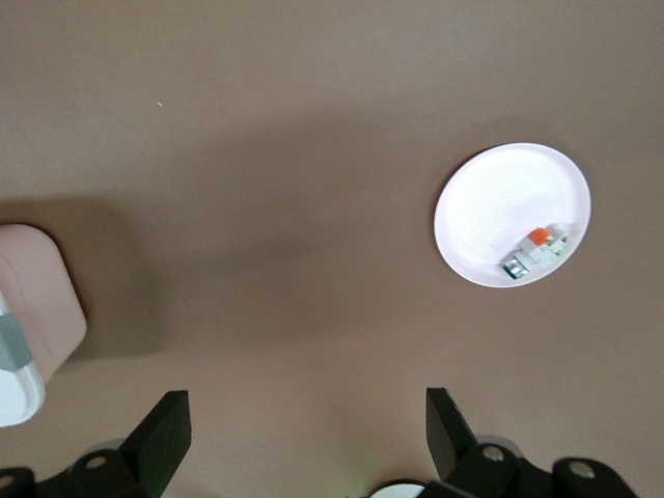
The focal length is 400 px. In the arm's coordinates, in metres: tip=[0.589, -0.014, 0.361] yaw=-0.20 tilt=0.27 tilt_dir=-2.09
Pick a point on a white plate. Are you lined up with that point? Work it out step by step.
White plate: pixel (515, 189)
Going straight down, the gripper lands at: (347, 191)
Error right in the image ≈ 0.206 m
Error up in the image ≈ 0.004 m
Image right, in the arm's axes = (cos(yaw), sin(yaw)) = (cos(-0.20), sin(-0.20)) = (0.980, -0.199)
Image up, in the arm's axes = (-sin(yaw), cos(yaw)) = (0.199, 0.980)
Move = error right · image right + error up · image up = 0.206 · (0.980, -0.199) + 0.004 · (0.199, 0.980) = (0.203, -0.037) m
Goal = tip + move = (0.589, -0.014) + (0.203, -0.037) = (0.792, -0.051) m
Length of the move = √(0.203² + (-0.037)²) = 0.206 m
Lined up (within 0.02 m)? 0.206 ≥ 0.02, so no
